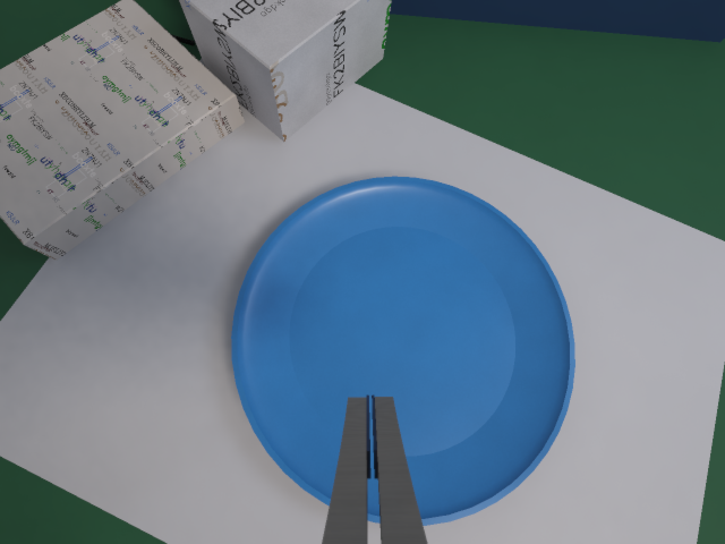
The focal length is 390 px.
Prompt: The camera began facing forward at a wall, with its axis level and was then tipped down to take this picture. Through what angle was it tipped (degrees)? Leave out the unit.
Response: 73

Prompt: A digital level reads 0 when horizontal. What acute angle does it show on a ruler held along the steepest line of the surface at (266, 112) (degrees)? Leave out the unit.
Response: 90

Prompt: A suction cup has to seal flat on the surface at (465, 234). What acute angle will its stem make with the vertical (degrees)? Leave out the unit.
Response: 16

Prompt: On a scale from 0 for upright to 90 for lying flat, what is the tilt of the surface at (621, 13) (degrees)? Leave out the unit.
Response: 0

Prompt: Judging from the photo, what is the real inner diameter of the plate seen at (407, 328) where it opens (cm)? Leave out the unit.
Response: 16.4

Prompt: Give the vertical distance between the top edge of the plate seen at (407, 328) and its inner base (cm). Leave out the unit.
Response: 0.9

